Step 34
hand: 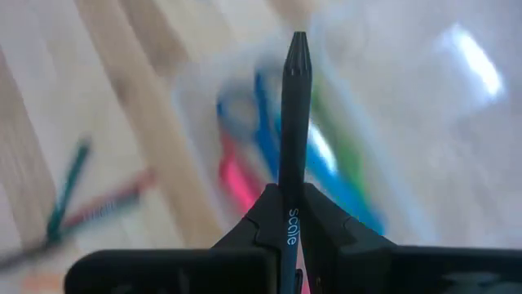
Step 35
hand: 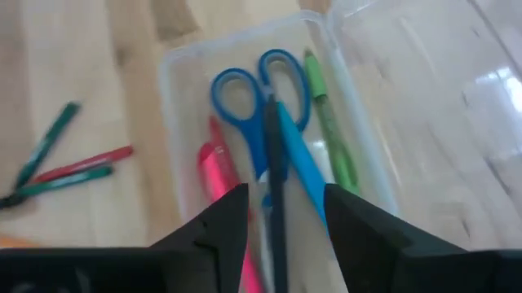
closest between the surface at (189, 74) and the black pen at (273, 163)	The black pen at (273, 163)
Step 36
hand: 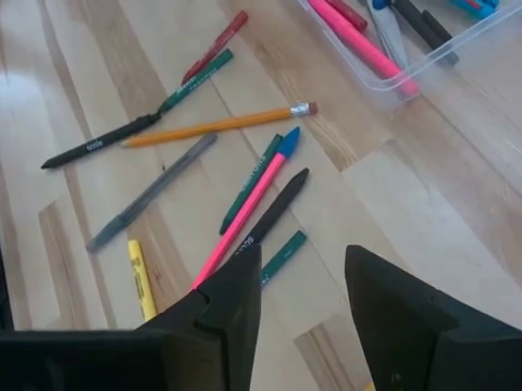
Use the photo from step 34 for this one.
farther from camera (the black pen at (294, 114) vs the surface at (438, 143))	The surface at (438, 143)
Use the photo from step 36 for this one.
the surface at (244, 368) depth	8 cm
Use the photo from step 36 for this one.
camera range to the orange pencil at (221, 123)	30 cm
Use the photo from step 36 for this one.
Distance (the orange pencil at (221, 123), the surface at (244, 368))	24 cm
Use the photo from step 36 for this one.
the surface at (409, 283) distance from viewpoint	8 cm
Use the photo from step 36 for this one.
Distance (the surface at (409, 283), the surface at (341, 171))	18 cm
